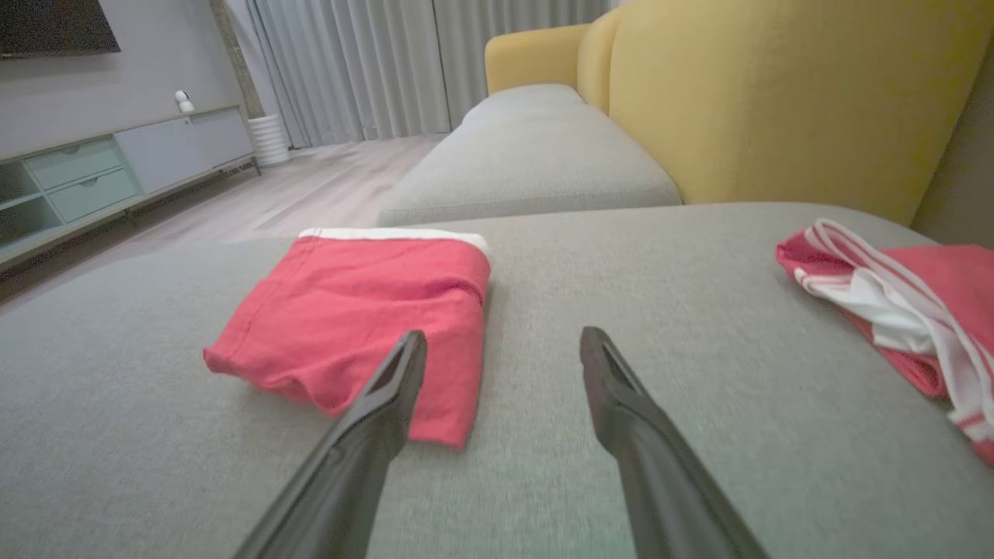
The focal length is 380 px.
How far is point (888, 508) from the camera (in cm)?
15.5
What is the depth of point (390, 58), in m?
3.392
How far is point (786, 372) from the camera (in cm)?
21.3
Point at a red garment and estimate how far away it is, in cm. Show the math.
Location: (353, 289)
Endpoints: (248, 295), (482, 345)
Span in the image = √((482 - 248)² + (345 - 295)²) = 239 px
True span ≈ 15.4 cm
Distance = focal length × true span / span in the image = 380 × 15.4 / 239 = 24.5 cm
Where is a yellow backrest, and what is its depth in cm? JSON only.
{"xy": [788, 99], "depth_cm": 48.6}
